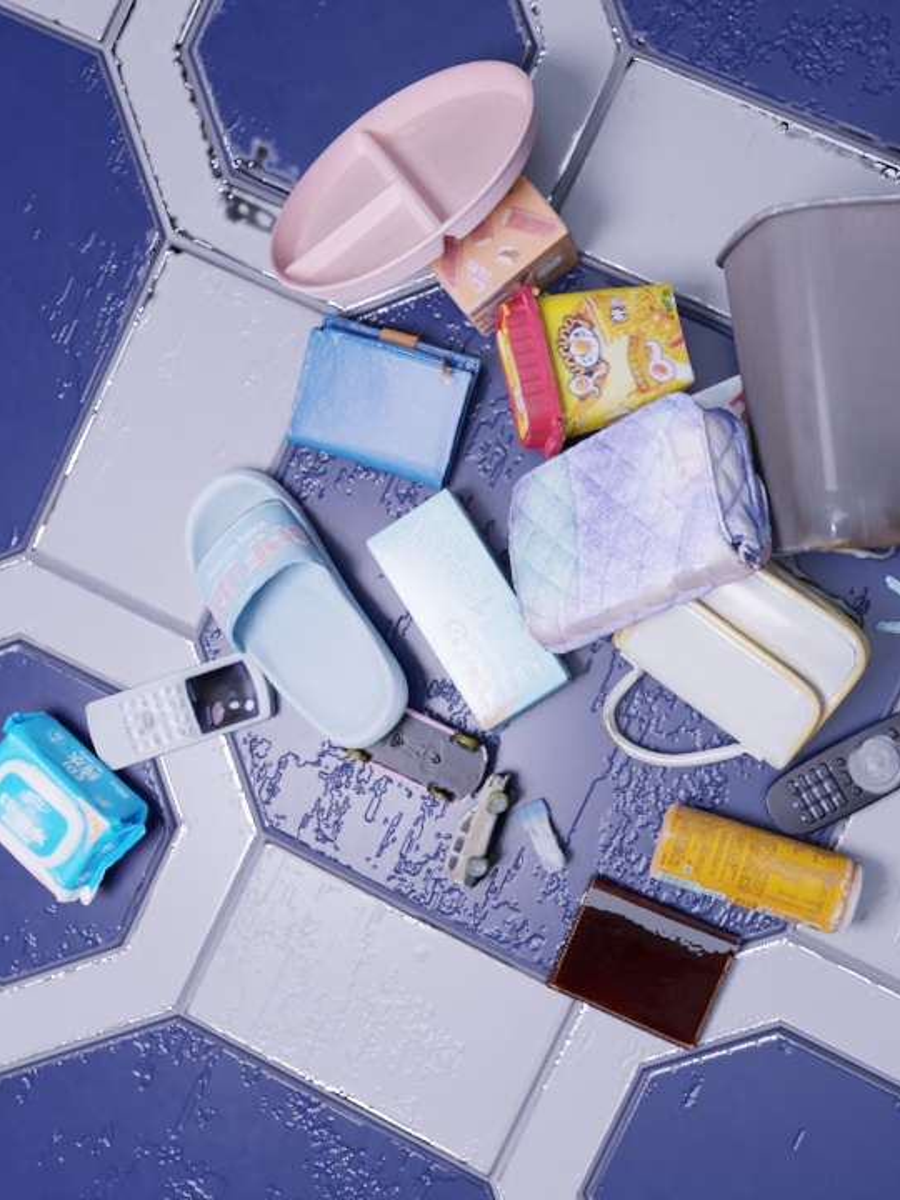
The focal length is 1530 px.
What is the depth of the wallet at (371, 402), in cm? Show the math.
Edge pixels: (299, 373), (462, 425)
Physical size ≈ 13.1 cm
Apparent size = sqrt((462 - 299)^2 + (425 - 373)^2) = 171 px
Distance from the camera = focal length * physical size / apparent size = 1530 * 13.1 / 171 = 117.2 cm
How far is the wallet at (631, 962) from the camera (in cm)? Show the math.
Edge pixels: (569, 930), (717, 995)
Physical size ≈ 12.1 cm
Apparent size = sqrt((717 - 569)^2 + (995 - 930)^2) = 162 px
Distance from the camera = focal length * physical size / apparent size = 1530 * 12.1 / 162 = 114.3 cm
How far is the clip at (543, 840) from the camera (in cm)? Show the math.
Edge pixels: (523, 800), (563, 869)
Physical size ≈ 6.0 cm
Apparent size = sqrt((563 - 523)^2 + (869 - 800)^2) = 80 px
Distance from the camera = focal length * physical size / apparent size = 1530 * 6.0 / 80 = 114.8 cm
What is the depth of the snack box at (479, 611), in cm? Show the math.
Edge pixels: (404, 515), (530, 708)
Physical size ≈ 17.3 cm
Apparent size = sqrt((530 - 404)^2 + (708 - 515)^2) = 230 px
Distance from the camera = focal length * physical size / apparent size = 1530 * 17.3 / 230 = 115.1 cm
